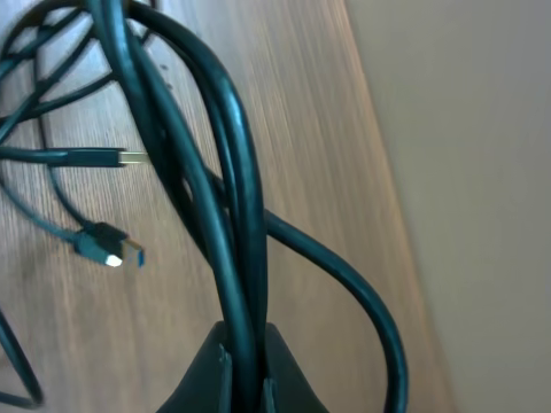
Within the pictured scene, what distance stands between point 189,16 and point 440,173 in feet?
1.031

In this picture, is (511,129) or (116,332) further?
(511,129)

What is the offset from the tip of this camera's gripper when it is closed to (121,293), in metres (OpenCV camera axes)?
(-0.114, 0.033, 0.189)

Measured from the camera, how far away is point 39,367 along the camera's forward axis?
246mm

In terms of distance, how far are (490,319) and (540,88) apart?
0.746ft

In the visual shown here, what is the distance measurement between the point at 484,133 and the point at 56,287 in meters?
0.407

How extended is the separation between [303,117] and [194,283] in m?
0.218

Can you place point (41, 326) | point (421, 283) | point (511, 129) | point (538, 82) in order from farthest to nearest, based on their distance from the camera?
point (421, 283) → point (511, 129) → point (538, 82) → point (41, 326)

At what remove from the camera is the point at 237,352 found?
75 millimetres

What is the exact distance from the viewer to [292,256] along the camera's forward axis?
0.373 m

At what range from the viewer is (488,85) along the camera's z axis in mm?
371

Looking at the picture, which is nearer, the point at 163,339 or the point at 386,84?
the point at 163,339

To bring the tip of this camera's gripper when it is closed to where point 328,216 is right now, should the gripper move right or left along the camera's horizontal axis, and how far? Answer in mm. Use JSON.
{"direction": "right", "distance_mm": 64}

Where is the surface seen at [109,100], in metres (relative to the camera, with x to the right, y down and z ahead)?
(-0.142, -0.091, 0.308)

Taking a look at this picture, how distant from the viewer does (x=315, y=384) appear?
0.358 meters

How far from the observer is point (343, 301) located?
1.298 feet

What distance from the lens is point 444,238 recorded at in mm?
431

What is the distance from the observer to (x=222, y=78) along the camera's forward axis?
79 millimetres

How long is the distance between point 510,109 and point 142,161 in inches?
13.29

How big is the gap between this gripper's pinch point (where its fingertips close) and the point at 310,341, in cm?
29.0

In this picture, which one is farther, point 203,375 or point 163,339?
point 163,339

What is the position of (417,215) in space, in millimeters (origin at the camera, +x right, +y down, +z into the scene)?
(168, 10, 457)

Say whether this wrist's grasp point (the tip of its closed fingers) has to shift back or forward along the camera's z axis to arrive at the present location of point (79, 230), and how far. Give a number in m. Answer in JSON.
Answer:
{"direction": "forward", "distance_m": 0.181}

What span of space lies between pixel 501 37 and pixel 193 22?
292 millimetres

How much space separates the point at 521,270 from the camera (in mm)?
369

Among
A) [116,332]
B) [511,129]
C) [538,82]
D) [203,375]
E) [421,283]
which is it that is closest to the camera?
[203,375]

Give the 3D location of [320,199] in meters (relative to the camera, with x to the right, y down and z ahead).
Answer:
(0.048, -0.008, 0.406)
